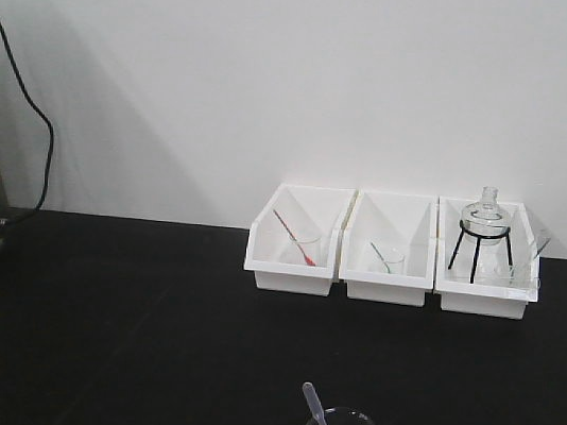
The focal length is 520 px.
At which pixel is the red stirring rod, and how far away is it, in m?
(309, 261), 0.992 m
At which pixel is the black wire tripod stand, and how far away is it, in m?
(474, 264), 0.983 m
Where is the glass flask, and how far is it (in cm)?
(487, 219), 84.7 cm
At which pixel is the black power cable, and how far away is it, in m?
(49, 155), 1.138 m
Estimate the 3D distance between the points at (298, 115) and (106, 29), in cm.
40.7
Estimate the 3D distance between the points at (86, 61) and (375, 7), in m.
0.587
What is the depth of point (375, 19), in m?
0.906
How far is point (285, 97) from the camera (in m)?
0.993
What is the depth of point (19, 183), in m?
1.186
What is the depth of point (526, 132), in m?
0.939
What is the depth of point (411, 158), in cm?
99.1
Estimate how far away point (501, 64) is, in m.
0.901
